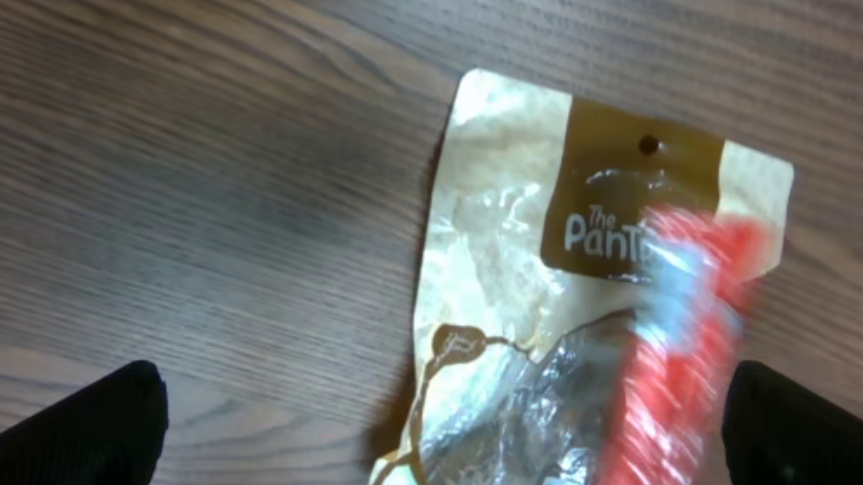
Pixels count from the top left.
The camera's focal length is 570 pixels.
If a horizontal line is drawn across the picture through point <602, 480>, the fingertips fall above it.
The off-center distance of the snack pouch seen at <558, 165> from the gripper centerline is 4.8 cm right.
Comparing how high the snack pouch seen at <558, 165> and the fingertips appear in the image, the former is higher.
